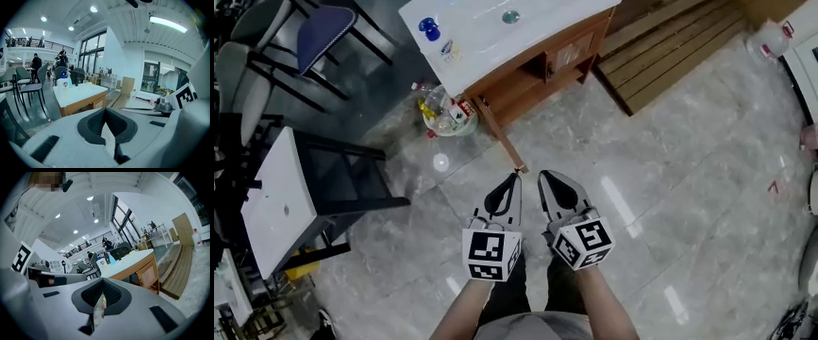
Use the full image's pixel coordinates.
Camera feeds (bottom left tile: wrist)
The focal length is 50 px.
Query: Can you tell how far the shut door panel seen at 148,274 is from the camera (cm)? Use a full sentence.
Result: Along the camera's viewing axis, the shut door panel seen at 148,274 is 39.2 centimetres out.
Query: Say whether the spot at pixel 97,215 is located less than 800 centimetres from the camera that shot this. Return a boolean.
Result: true
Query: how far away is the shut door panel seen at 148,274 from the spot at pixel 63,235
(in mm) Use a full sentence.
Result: distance from the spot at pixel 63,235 to the shut door panel seen at 148,274 is roughly 7596 millimetres
